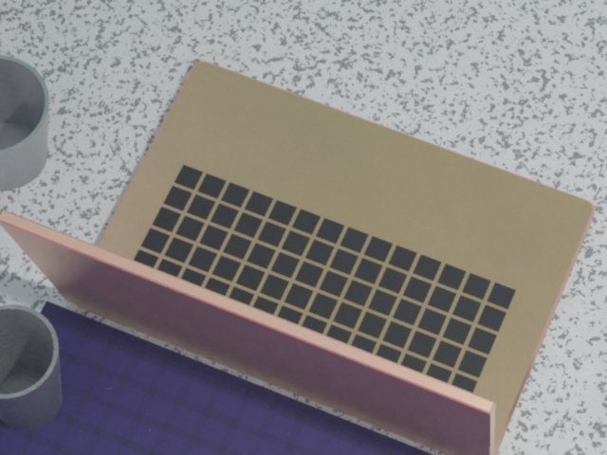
the laptop near <330, 260> camera distance: 4.3 ft.
camera-to-point at <286, 130> distance: 4.5 ft.
the point at <477, 237> z-depth: 4.3 ft.
depth at the point at <537, 284>: 4.3 ft.
the laptop near <330, 260>–the point at <117, 413> distance: 0.6 ft.
